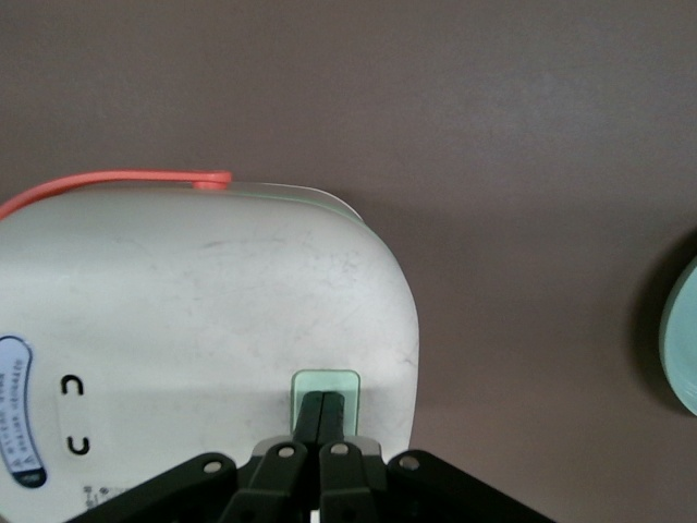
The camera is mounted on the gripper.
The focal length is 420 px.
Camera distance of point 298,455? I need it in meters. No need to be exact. 0.11 meters
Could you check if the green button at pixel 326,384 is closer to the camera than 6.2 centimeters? No
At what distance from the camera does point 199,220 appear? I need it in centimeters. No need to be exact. 14 centimeters
